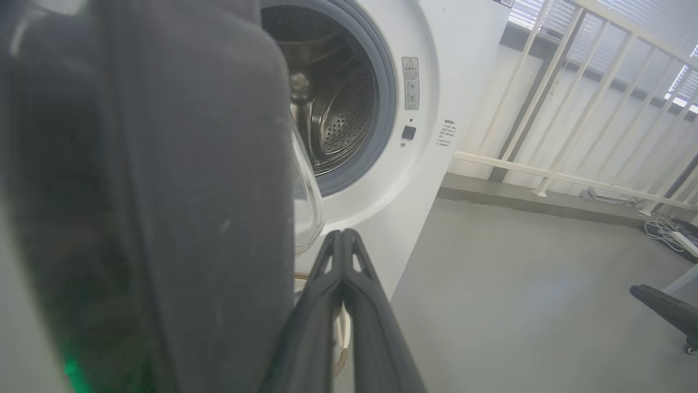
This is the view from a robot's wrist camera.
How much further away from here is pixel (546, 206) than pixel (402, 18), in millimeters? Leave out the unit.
911
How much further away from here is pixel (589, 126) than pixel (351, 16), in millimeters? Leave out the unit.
827
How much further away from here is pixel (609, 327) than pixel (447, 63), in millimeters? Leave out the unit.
315
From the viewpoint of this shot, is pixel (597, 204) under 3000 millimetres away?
Yes
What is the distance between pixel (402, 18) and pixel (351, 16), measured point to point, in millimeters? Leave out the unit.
71
